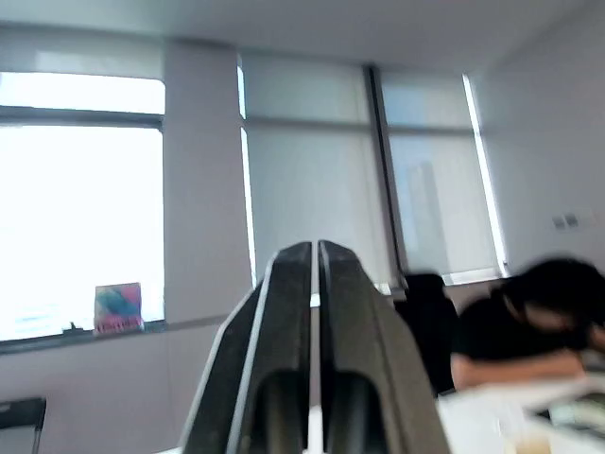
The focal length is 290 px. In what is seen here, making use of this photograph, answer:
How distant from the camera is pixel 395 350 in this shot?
0.061 m

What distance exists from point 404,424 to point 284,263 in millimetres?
43

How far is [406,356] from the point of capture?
6.0 cm

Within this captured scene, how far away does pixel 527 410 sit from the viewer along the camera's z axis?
0.740m

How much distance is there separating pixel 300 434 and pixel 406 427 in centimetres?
2.2

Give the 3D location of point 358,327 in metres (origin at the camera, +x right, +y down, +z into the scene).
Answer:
(0.011, 0.019, 0.062)

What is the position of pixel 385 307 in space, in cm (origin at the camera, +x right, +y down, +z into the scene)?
(1.8, 1.5, 6.6)

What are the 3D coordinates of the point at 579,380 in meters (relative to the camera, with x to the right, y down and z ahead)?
(0.825, 0.420, 0.848)

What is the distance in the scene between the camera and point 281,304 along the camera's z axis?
65 millimetres

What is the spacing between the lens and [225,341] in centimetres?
6.2

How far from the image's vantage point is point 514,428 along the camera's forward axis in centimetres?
66.6

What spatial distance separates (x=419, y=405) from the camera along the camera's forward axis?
0.172 ft

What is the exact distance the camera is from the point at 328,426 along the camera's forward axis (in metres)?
0.058

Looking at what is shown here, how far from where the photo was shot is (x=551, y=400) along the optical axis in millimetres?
767
